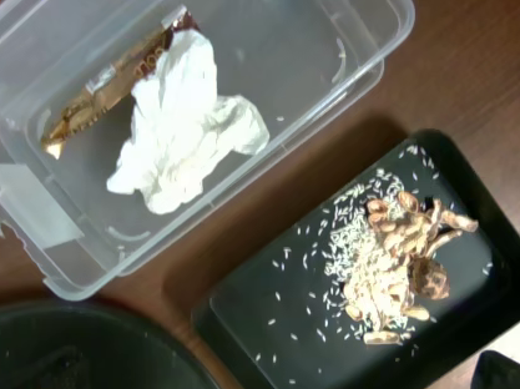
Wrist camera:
With 100mm more along my pointing direction, would I still be short of the shallow black tray at x=357, y=379?
[A] Yes
[B] No
[A]
Gripper needs to face the white tissue at x=193, y=125. What's the shift across and up/down?
[A] 70mm right / 5mm up
[B] 70mm left / 5mm up
[B]
how far sideways is the shallow black tray at x=357, y=379 from the tool tip
[A] 76mm left
[B] 76mm right
[B]
Vertical offset of the shallow black tray at x=357, y=379 w.r.t. gripper axis, gripper frame.
[A] 230mm down
[B] 230mm up
[A]
